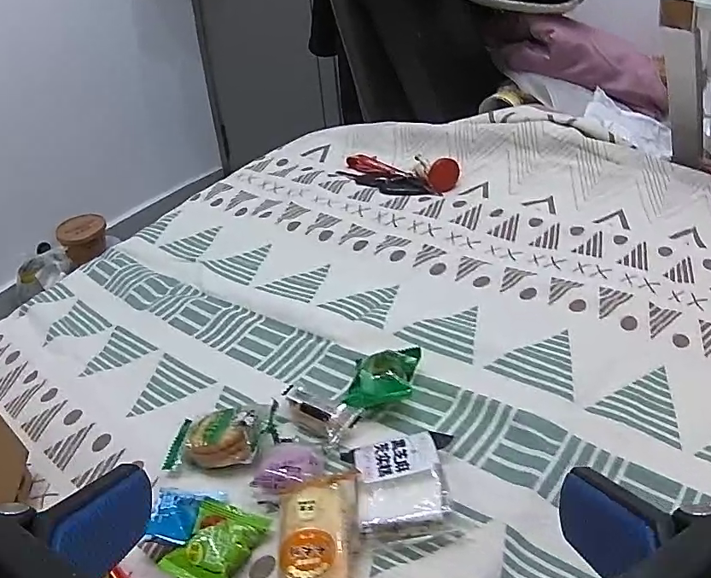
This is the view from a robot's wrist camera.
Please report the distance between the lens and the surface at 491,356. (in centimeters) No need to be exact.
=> 47 cm
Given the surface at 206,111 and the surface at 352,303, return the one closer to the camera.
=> The surface at 352,303
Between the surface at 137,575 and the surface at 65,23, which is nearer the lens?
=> The surface at 137,575
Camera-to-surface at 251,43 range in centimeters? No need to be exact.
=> 167 cm
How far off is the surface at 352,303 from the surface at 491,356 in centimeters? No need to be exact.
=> 14 cm
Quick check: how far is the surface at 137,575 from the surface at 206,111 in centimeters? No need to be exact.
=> 172 cm
